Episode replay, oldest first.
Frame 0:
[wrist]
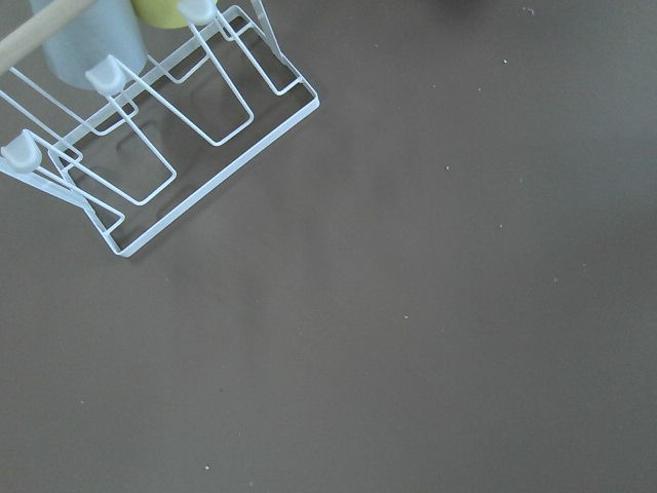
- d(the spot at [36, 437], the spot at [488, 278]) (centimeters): 41.5
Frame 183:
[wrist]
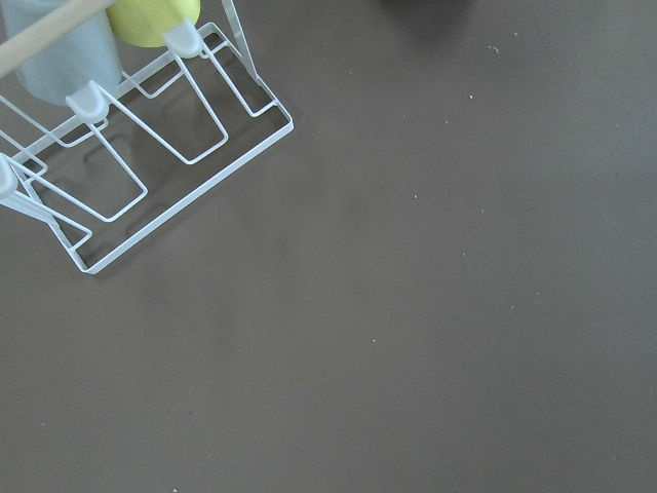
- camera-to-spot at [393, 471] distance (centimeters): 38.6
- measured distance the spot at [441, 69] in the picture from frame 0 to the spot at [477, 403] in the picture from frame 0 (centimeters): 29.0
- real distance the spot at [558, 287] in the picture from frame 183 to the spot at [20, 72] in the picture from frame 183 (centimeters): 44.8
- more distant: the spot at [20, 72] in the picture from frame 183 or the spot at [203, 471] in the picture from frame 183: spot at [203, 471] in the picture from frame 183
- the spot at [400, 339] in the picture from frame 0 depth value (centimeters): 39.4
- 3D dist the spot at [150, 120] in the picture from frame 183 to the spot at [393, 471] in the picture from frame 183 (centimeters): 37.6
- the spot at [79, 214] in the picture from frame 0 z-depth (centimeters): 45.2
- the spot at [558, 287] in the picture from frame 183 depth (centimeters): 41.1
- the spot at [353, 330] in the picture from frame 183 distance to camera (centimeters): 40.8
